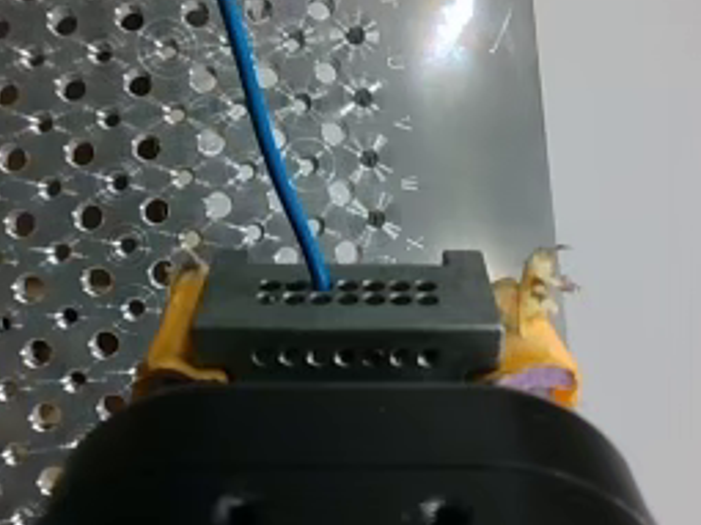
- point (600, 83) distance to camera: 11.3 inches.
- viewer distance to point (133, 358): 10.2 inches.
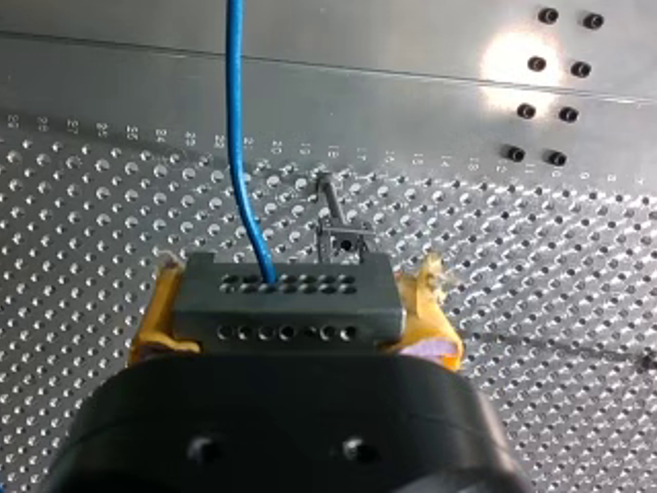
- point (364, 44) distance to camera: 16.1 inches.
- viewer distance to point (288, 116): 16.6 inches.
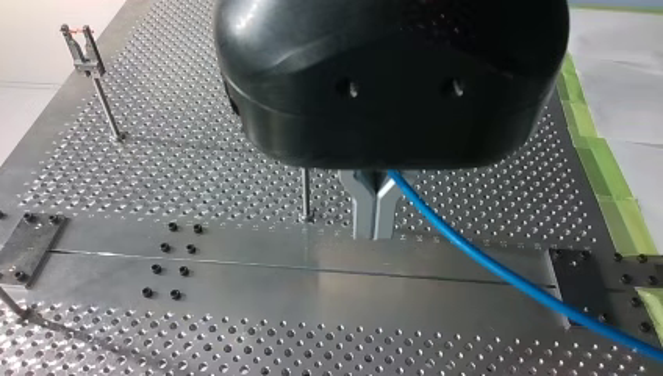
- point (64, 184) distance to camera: 24.3 inches.
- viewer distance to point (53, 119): 27.5 inches.
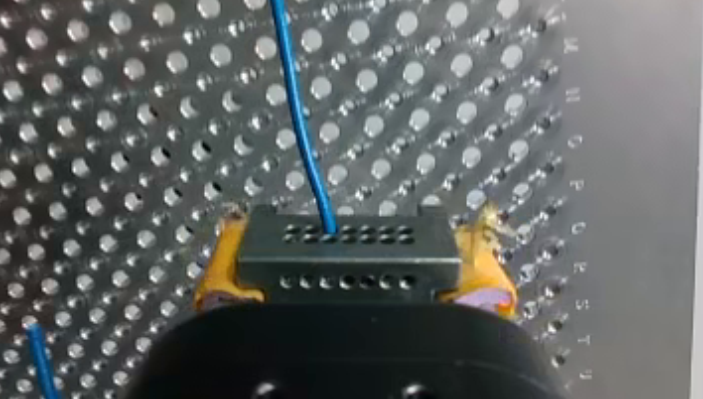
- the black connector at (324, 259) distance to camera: 4.5 inches.
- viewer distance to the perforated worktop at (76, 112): 10.7 inches.
